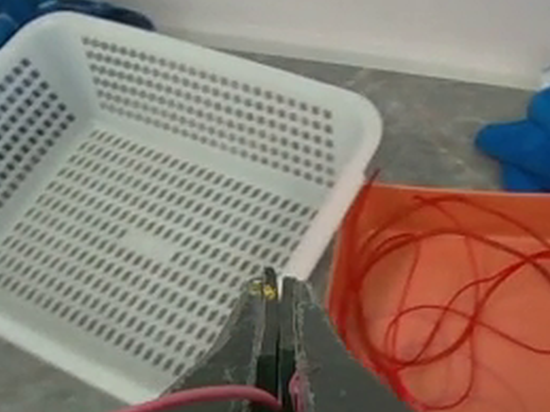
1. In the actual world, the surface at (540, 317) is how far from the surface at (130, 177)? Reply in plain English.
roughly 36.2 centimetres
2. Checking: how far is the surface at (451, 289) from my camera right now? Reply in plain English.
It's roughly 60.5 centimetres from the lens.
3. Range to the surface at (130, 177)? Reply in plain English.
Around 73.1 centimetres.
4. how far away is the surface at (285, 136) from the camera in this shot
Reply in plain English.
65.4 centimetres or so.
